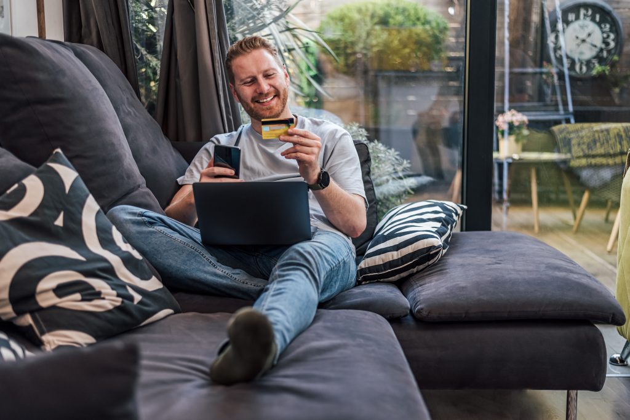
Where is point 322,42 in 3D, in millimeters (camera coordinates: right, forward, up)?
(34, 2939, 801)

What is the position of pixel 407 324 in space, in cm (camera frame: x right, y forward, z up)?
(26, 170, -32)

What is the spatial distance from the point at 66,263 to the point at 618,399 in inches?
68.1

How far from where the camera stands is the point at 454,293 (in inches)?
66.7

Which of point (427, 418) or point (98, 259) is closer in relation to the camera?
point (427, 418)

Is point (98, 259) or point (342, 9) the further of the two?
point (342, 9)

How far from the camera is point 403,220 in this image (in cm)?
213

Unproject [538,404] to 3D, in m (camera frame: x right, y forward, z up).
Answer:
(0.72, 1.97, -0.63)

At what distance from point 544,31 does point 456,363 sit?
1.89m

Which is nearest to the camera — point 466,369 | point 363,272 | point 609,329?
point 466,369

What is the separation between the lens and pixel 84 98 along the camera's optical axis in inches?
71.7

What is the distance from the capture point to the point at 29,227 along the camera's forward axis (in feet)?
4.33

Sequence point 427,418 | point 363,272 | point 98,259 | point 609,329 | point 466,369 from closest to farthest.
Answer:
point 427,418 → point 98,259 → point 466,369 → point 363,272 → point 609,329

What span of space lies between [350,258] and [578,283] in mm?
646

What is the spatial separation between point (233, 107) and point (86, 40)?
2.31 ft

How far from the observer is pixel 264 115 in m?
2.14

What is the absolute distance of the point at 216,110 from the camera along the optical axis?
2.64 metres

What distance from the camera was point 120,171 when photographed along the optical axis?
185 cm

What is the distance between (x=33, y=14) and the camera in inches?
100

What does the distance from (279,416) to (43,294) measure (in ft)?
2.01

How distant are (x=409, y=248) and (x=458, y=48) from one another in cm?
139

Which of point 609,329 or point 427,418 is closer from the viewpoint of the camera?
point 427,418

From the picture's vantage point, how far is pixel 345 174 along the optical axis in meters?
2.00
